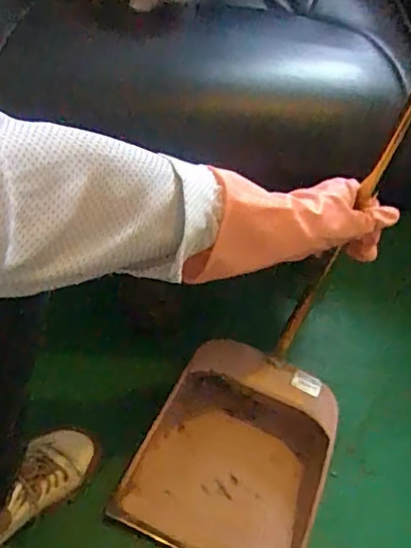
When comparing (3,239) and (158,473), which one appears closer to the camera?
(3,239)

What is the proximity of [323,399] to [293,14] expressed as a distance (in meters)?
0.51

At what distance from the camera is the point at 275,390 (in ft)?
2.66

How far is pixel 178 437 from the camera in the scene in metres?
0.81

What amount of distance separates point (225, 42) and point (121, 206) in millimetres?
355

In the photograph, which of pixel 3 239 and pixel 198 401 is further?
pixel 198 401

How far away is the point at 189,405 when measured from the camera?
2.695 ft

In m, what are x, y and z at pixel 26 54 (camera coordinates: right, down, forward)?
(-0.244, -0.295, 0.756)

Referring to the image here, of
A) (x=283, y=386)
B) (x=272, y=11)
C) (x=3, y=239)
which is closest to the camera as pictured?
(x=3, y=239)

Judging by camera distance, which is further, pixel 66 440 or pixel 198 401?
pixel 198 401

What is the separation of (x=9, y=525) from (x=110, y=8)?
2.020ft

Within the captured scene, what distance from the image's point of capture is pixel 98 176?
1.235 feet

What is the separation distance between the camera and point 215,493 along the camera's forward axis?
787mm

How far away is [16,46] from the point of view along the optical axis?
750mm

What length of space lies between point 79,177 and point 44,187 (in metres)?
0.03

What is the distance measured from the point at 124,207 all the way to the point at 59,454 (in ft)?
1.50

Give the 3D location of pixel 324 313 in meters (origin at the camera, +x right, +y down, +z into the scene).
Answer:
(0.213, 0.074, 1.055)

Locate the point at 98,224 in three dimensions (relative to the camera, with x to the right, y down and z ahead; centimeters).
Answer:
(-7.4, -3.4, 38.2)

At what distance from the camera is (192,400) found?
82.5 cm

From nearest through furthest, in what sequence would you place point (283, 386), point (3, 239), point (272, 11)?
1. point (3, 239)
2. point (272, 11)
3. point (283, 386)

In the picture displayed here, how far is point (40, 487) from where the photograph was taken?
66.5 cm

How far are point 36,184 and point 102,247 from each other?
67mm

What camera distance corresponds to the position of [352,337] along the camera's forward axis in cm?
103.1
